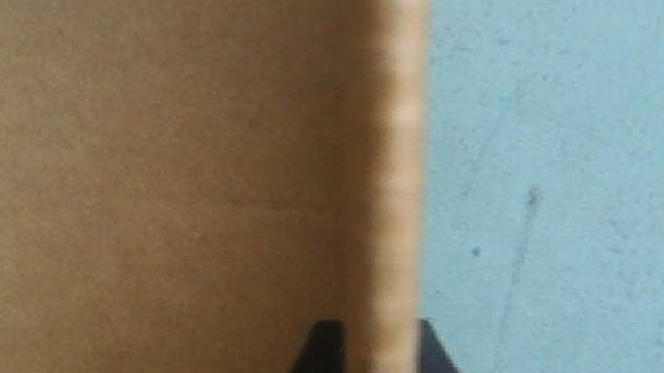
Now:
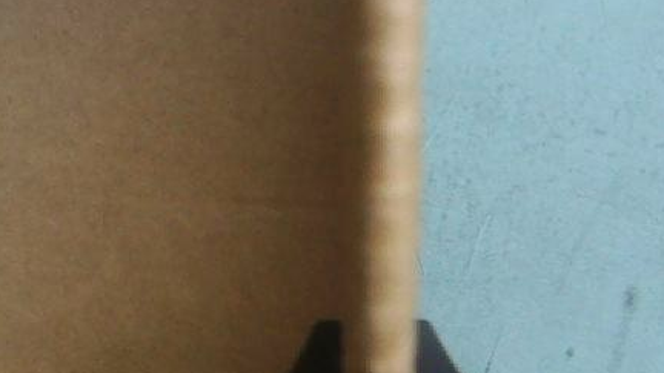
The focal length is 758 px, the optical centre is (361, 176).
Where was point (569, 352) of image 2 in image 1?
[475, 251]
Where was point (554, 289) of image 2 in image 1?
[461, 193]
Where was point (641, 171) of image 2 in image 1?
[544, 77]
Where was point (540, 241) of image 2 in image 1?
[447, 149]
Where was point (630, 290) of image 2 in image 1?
[534, 191]
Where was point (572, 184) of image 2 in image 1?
[478, 93]
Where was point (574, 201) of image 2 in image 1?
[479, 109]
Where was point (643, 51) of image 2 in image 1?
out of view
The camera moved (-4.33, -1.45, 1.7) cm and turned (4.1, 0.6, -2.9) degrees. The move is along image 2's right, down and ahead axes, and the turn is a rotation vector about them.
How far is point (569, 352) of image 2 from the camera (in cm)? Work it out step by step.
In image 1: (475, 251)
Lens distortion: small
Without the rotation = (475, 251) rotated by (-4.1, -0.6, 2.9) degrees = (463, 312)
Shift in x = 463 − 569 = -106 px
Pixels from centre = 463 − 361 = 102 px
Depth = (focal length × move right − pixels from centre × move ahead) / shift = (758 × (-4.33) − 102 × 1.7) / (-106) = (-3282.14 − 173.4) / (-106) = -3455.54 / (-106) = 32.6 cm
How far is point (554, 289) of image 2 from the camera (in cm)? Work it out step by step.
In image 1: (461, 193)
Lens distortion: small
Without the rotation = (461, 193) rotated by (-4.1, -0.6, 2.9) degrees = (451, 252)
Shift in x = 451 − 554 = -103 px
Pixels from centre = 451 − 361 = 90 px
Depth = (focal length × move right − pixels from centre × move ahead) / shift = (758 × (-4.33) − 90 × 1.7) / (-103) = (-3282.14 − 153) / (-103) = -3435.14 / (-103) = 33.4 cm
